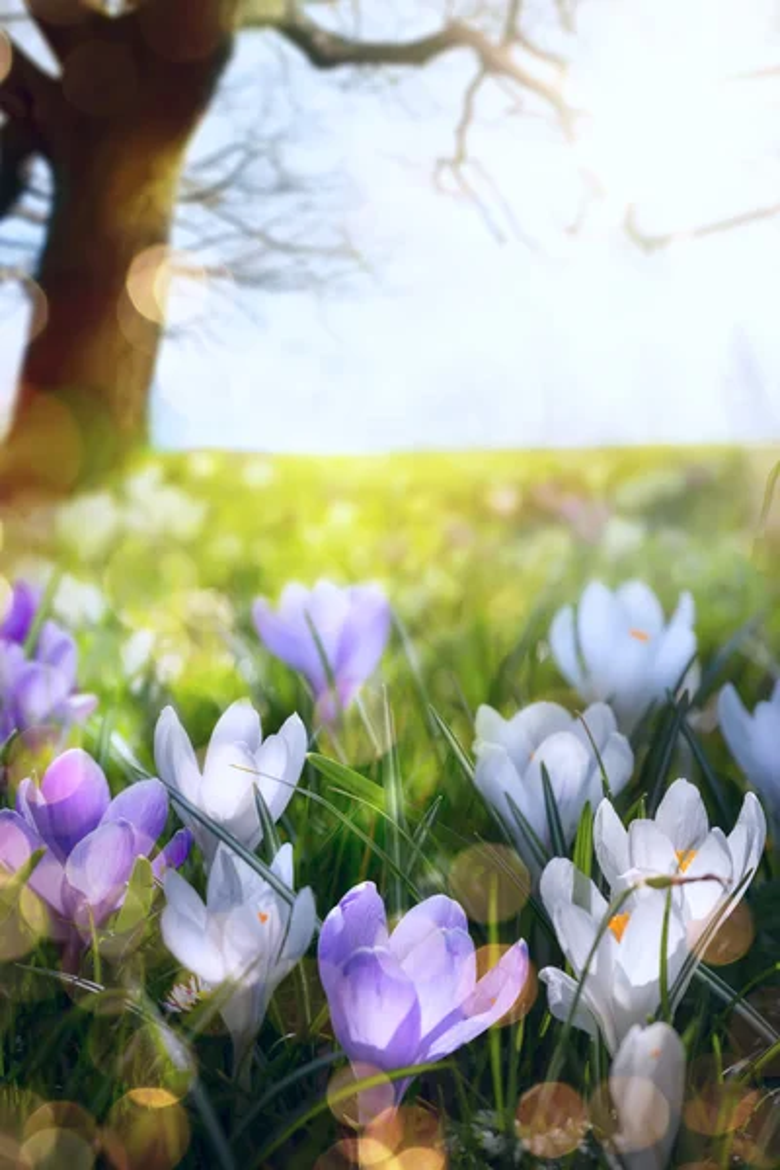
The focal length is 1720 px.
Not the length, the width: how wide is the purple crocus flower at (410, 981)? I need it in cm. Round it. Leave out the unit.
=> 5
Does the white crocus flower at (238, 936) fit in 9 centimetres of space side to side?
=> Yes.
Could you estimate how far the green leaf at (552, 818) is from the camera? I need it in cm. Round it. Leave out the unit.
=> 52
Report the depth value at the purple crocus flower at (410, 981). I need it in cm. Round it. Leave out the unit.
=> 41
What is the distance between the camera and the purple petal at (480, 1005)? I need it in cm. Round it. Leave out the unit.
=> 43
